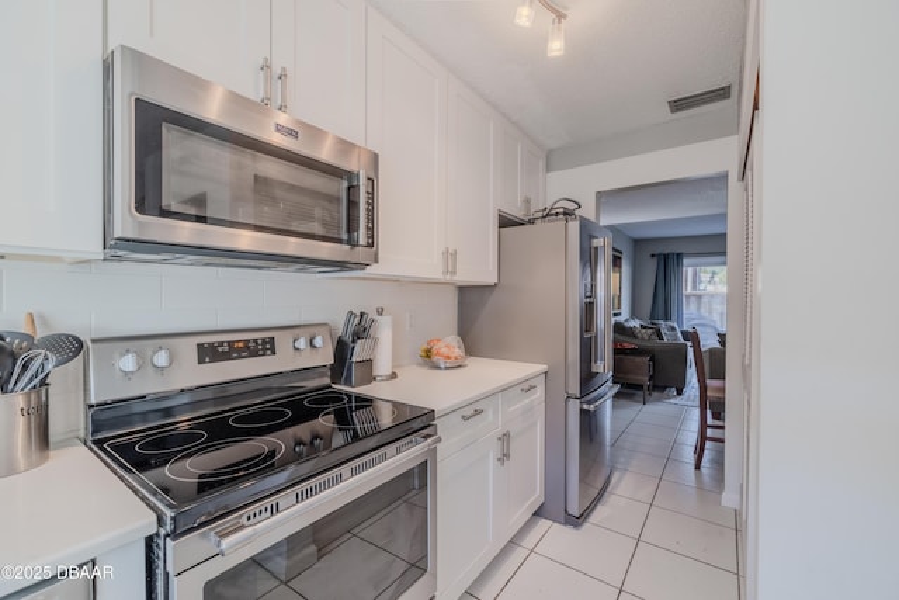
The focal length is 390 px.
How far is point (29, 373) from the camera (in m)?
0.854
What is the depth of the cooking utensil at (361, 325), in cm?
168.7
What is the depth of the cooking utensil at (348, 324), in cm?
171.5
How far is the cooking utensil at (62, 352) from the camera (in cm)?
98.0
